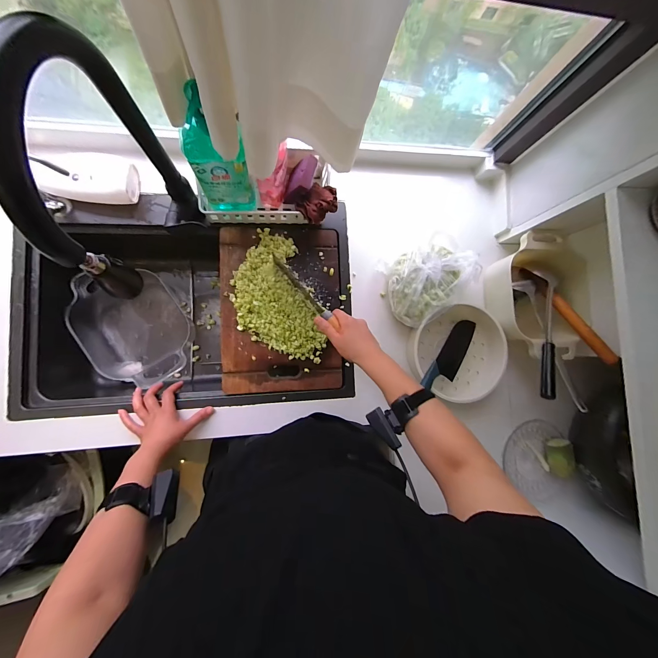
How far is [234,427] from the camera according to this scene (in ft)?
2.015

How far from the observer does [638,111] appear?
1.482 ft

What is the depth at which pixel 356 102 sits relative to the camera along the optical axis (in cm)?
33.7

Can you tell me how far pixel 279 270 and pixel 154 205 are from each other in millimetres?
327

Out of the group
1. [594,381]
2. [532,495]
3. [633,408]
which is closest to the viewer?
[633,408]

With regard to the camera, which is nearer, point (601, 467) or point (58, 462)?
point (601, 467)

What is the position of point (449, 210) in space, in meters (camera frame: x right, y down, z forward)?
(0.342, -0.336, 0.819)

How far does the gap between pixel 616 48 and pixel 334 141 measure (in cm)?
46.1

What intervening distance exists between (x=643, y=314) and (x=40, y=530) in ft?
4.172

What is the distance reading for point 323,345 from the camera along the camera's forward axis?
64.7cm

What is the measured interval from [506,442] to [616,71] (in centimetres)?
74.4

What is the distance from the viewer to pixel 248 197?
0.589 metres

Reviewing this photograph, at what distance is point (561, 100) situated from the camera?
0.529 m

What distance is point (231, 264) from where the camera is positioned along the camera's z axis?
63.3cm

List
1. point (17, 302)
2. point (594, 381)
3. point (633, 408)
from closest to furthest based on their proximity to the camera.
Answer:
1. point (633, 408)
2. point (17, 302)
3. point (594, 381)

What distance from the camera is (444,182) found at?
792 mm

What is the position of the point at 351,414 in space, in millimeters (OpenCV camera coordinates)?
(50, 191, 647)

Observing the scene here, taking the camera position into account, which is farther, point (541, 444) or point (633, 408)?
point (541, 444)

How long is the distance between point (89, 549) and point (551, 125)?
3.352 feet

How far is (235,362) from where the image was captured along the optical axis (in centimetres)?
62.6

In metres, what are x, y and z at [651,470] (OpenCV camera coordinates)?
(0.527, 0.231, 0.471)

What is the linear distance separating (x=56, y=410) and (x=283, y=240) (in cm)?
57.5

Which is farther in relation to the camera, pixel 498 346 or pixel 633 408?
pixel 498 346
